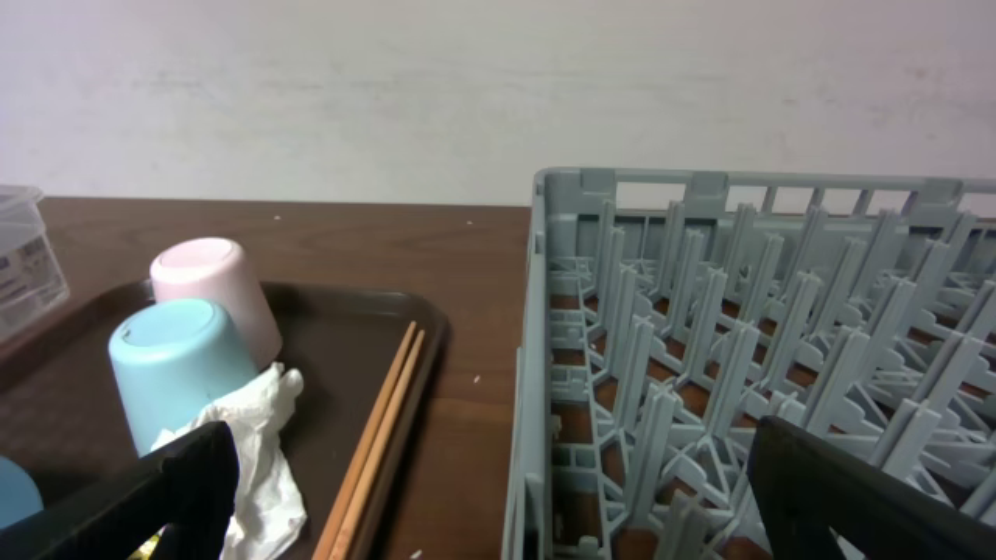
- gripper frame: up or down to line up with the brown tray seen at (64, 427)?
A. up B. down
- B
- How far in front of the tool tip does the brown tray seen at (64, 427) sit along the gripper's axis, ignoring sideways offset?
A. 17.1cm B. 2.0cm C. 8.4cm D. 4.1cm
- A
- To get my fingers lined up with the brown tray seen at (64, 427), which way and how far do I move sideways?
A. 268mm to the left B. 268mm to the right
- A
